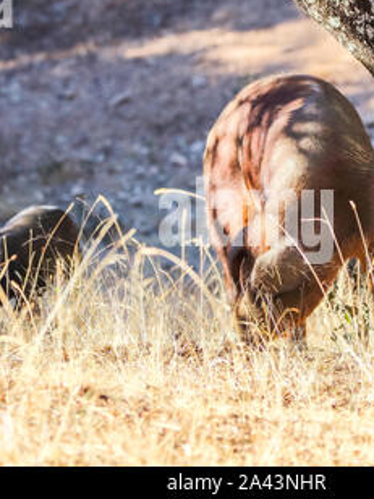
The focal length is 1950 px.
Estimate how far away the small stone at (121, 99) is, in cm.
2759.4
